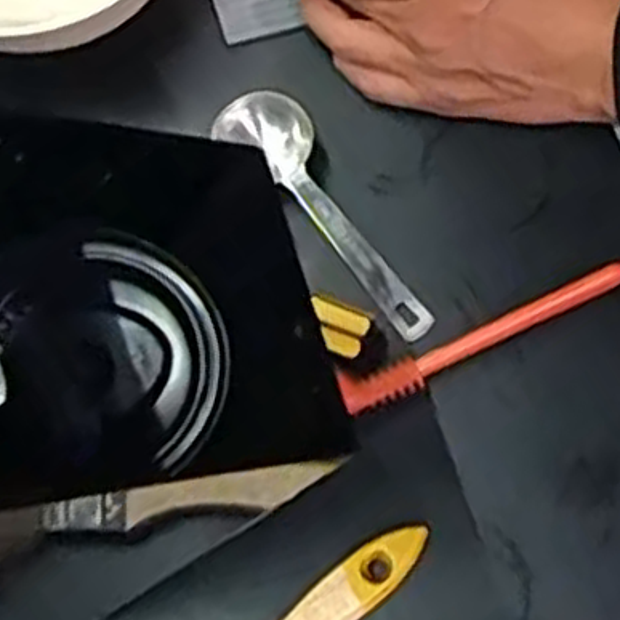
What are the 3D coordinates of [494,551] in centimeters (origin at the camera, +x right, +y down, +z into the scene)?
(7.4, 9.7, 40.5)

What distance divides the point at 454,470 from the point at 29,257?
0.188 metres

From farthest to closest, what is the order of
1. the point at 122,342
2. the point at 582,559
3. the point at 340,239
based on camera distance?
the point at 340,239 → the point at 582,559 → the point at 122,342

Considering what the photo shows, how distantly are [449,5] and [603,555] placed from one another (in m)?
0.238

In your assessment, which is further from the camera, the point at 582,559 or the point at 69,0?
the point at 69,0

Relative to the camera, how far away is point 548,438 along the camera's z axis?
0.416 metres

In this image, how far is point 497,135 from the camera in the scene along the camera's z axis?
18.42 inches

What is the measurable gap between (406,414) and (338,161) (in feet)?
0.415

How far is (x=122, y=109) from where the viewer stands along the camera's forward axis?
1.621ft

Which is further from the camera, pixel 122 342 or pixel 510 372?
pixel 510 372

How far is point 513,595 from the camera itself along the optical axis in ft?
1.307

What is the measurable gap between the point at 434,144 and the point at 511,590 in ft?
0.665

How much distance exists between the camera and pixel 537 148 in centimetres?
46.3

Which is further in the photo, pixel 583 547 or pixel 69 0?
pixel 69 0

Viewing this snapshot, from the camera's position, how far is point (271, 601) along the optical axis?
40.2 cm

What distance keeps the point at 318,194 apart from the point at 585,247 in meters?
0.122

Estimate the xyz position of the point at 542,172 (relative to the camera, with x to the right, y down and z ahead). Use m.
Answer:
(0.107, -0.064, 0.459)

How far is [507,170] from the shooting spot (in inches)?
18.23

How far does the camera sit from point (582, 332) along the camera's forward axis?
0.431m

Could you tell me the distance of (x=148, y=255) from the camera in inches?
12.98

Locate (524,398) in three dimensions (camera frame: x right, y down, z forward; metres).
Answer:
(0.091, 0.037, 0.423)

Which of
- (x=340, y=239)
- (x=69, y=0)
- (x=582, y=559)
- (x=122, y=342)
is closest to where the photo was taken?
(x=122, y=342)

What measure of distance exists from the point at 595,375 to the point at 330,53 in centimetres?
19.5
